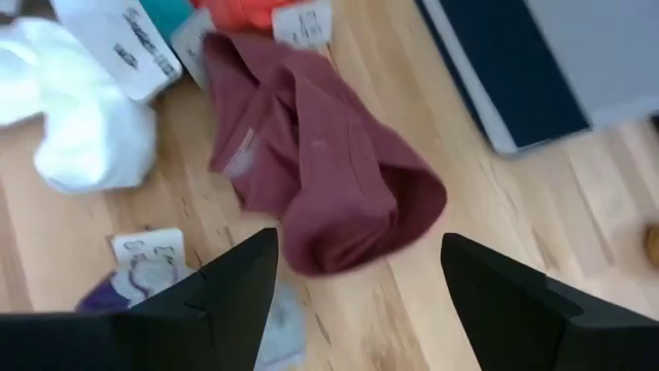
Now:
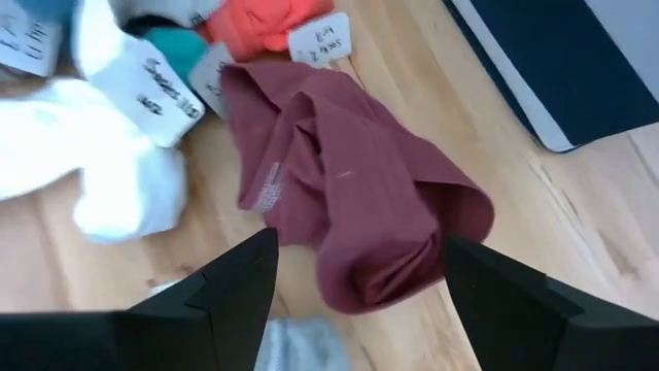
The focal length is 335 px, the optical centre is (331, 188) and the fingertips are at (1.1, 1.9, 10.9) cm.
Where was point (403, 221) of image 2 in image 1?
[367, 198]
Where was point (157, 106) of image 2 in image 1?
[133, 59]
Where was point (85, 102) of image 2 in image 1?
[57, 46]
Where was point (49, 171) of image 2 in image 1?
[10, 111]
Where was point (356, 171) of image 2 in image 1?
[329, 147]
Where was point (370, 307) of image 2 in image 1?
[326, 273]
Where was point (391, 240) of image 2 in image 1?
[355, 215]
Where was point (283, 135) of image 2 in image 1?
[261, 105]
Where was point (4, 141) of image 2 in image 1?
out of view
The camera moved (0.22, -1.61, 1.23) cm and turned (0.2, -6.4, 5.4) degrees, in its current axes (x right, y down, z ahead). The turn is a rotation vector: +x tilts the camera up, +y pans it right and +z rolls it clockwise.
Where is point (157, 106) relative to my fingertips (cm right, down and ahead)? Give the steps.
In image 1: (133, 59)
Lens distortion: small
Without the rotation = (133, 59) rotated by (-0.2, 6.4, -5.4) degrees = (170, 84)
Disparity in y = 84 − 106 = -22 px
Pixels from centre = 84 − 188 = -104 px
Depth = (focal length × move down − pixels from centre × move ahead) ÷ disparity = (335 × (-1.61) − (-104) × 1.23) ÷ (-22) = (-539.35 − (-127.92)) ÷ (-22) = -411.43 ÷ (-22) = 18.7 cm
Right of the camera ≈ -9.9 cm
Down from the camera ≈ -4.6 cm
From the fingertips = (right, down, depth) − fingertips = (-9.9, -4.6, 18.7) − (1.1, 1.9, 10.9) = (-11.0, -6.5, 7.8) cm
Would closing now pinch that exact spot? no
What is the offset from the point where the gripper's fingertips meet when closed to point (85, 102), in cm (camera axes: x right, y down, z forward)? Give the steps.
In image 1: (57, 46)
Lens distortion: small
Without the rotation = (57, 46) rotated by (-0.2, 6.4, -5.4) degrees = (104, 81)
Disparity in y = 81 − 102 = -21 px
Pixels from centre = 81 − 188 = -107 px
Depth = (focal length × move down − pixels from centre × move ahead) ÷ disparity = (335 × (-1.61) − (-107) × 1.23) ÷ (-21) = (-539.35 − (-131.61)) ÷ (-21) = -407.74 ÷ (-21) = 19.4 cm
Right of the camera ≈ -14.4 cm
Down from the camera ≈ -5.1 cm
From the fingertips = (right, down, depth) − fingertips = (-14.4, -5.1, 19.4) − (1.1, 1.9, 10.9) = (-15.5, -7.0, 8.5) cm
Would closing now pinch that exact spot? no
